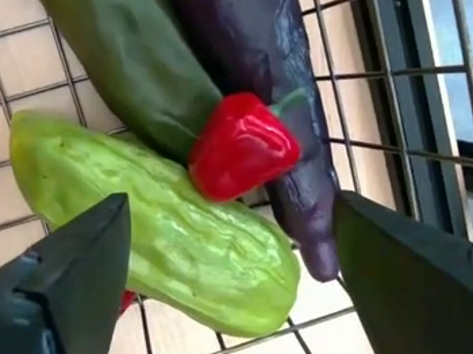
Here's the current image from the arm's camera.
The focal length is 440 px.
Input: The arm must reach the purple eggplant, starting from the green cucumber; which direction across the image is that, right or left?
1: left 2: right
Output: 2: right
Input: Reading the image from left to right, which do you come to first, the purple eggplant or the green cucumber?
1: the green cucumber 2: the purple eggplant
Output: 1: the green cucumber
